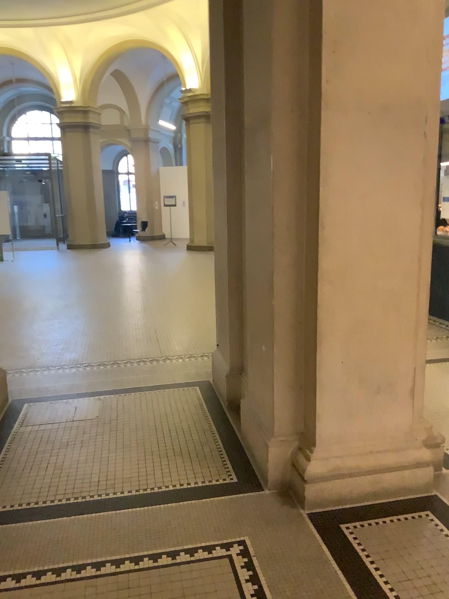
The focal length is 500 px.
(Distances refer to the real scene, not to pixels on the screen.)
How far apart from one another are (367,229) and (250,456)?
1527 mm

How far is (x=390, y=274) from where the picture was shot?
246 cm

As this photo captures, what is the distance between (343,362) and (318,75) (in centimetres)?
140

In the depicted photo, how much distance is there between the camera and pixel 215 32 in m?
3.46

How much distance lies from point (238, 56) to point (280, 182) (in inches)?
47.7

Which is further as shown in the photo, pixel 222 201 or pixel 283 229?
pixel 222 201

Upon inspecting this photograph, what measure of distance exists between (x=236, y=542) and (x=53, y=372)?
2800 millimetres

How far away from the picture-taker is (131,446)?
10.3ft

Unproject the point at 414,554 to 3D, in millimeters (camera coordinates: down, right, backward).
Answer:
(1136, 827, -2158)

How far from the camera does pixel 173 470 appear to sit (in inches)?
113

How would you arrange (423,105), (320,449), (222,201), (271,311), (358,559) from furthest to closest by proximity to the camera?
(222,201) > (271,311) > (320,449) > (423,105) > (358,559)

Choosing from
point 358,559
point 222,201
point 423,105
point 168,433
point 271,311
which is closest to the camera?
point 358,559

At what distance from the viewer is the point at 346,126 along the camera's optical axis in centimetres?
228

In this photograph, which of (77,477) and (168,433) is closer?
(77,477)

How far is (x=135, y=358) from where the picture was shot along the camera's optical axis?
190 inches

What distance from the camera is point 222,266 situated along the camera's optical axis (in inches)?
146

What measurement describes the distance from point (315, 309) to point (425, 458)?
1036 millimetres

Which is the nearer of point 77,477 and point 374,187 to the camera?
point 374,187

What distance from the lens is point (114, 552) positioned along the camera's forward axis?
219 cm

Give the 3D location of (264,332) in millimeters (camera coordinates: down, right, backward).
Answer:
(222, 230, -2807)

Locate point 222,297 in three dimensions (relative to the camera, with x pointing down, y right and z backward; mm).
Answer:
(32, -10, -3756)

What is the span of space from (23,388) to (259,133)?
9.50 feet

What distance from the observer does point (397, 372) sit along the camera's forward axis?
2564mm
